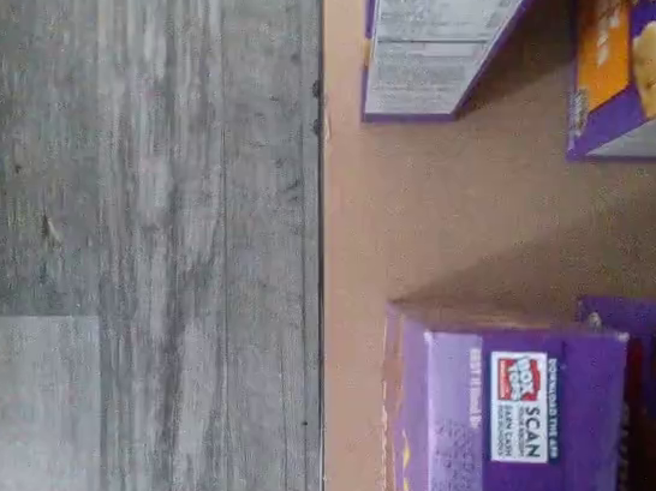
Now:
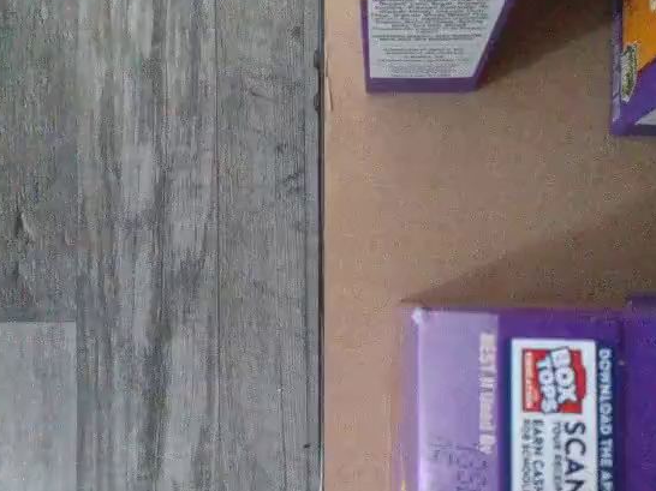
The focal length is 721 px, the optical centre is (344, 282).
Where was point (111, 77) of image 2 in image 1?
[128, 97]
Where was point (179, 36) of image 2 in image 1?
[189, 60]
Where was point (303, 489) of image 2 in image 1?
[302, 460]
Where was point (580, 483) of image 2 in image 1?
[536, 447]
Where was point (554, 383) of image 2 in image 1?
[519, 381]
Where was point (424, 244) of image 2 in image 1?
[410, 251]
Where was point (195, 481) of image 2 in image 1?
[206, 455]
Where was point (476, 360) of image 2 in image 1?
[468, 367]
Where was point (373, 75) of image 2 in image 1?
[368, 110]
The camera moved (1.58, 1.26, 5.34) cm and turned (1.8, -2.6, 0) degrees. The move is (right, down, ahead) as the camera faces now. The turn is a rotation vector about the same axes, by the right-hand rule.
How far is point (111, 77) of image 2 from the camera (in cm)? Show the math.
Match in image 1: (128, 97)
Lens distortion: small
Without the rotation = (128, 97) rotated by (-1.8, 2.6, 0) degrees = (165, 123)
Disparity in x = 165 − 111 = 54 px
Pixels from centre = 165 − 344 = -179 px
Depth = (focal length × move right − pixels from centre × move ahead) ÷ disparity = (721 × 1.58 − (-179) × 5.34) ÷ 54 = (1139.18 − (-955.86)) ÷ 54 = 2095.04 ÷ 54 = 38.8 cm
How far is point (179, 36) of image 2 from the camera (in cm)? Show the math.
Match in image 1: (189, 60)
Lens distortion: small
Without the rotation = (189, 60) rotated by (-1.8, 2.6, 0) degrees = (224, 86)
Disparity in y = 86 − 36 = 50 px
Pixels from centre = 86 − 282 = -196 px
Depth = (focal length × move down − pixels from centre × move ahead) ÷ disparity = (721 × 1.26 − (-196) × 5.34) ÷ 50 = (908.46 − (-1046.64)) ÷ 50 = 1955.1 ÷ 50 = 39.1 cm
